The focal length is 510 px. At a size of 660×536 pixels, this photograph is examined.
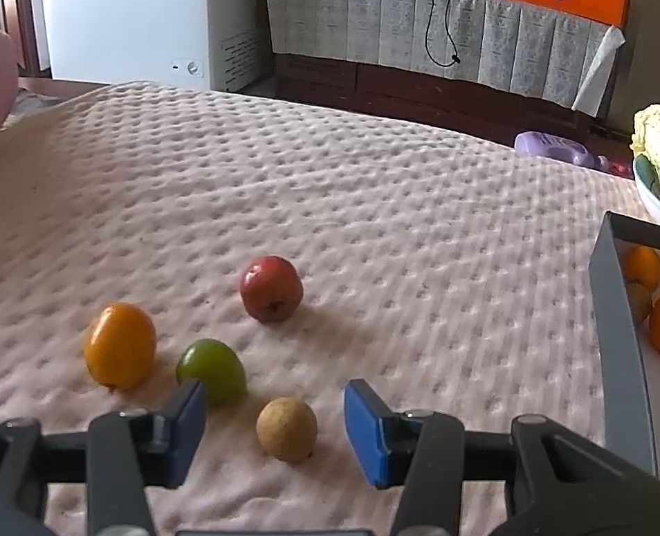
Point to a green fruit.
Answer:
(212, 369)

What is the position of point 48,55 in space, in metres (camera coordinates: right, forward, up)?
(-1.251, 1.922, 0.971)

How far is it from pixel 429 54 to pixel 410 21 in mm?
147

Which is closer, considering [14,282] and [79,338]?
[79,338]

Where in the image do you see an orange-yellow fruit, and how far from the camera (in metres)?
[120, 346], 0.200 metres

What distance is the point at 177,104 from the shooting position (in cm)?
50.0

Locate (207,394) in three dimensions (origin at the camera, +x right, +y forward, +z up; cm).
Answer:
(-4.9, 20.1, -5.2)

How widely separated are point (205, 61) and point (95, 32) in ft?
1.706

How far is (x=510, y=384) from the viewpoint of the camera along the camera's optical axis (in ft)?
0.753

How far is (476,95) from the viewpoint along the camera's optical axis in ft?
5.307

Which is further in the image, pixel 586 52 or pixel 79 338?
pixel 586 52

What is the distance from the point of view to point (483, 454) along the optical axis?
88 mm

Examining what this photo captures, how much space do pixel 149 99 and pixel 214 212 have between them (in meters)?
0.261

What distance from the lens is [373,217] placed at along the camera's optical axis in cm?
34.1

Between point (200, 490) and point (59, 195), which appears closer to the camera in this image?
point (200, 490)

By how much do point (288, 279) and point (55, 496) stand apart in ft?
0.475

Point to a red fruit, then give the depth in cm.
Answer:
(270,288), 24.2 cm

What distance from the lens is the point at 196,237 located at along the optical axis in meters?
0.312

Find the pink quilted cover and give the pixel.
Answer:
(335, 200)

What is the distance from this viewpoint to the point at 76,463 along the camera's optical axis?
7.9 centimetres

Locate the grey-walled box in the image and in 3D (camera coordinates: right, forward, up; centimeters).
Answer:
(620,339), at (14.0, 21.7, -3.4)

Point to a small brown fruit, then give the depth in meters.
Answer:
(286, 429), 0.184 meters

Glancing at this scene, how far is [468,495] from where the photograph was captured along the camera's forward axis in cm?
17.6
